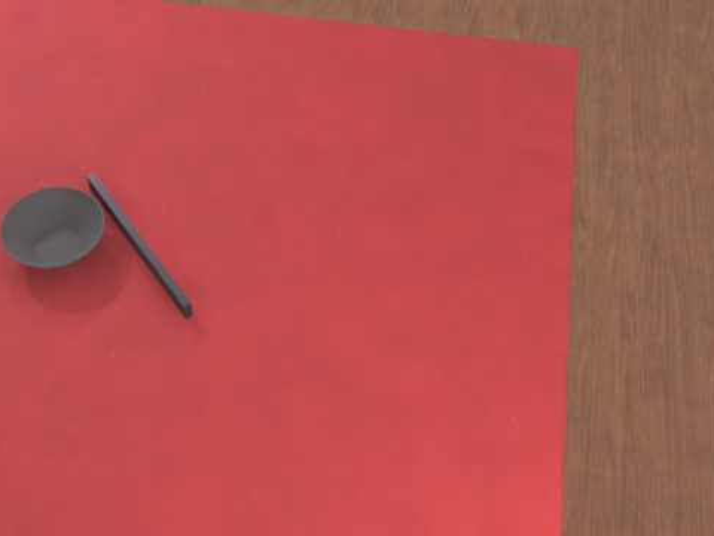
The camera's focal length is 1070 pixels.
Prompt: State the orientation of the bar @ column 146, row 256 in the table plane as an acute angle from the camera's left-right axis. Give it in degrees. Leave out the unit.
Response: 54

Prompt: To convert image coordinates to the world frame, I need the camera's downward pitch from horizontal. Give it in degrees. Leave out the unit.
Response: 53

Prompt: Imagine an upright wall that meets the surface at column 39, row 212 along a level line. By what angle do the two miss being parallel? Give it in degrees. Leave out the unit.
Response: 44

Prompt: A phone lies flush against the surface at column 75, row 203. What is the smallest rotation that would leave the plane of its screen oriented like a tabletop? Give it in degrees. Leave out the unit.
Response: 50

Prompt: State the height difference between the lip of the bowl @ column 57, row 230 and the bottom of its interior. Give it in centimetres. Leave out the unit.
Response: 3.3

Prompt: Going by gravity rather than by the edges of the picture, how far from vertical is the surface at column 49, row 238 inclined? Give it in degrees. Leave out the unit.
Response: 88

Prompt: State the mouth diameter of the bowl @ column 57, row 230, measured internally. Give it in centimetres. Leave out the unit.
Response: 10.6

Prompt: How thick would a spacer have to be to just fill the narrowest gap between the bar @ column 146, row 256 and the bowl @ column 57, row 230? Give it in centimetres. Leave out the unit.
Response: 1.6

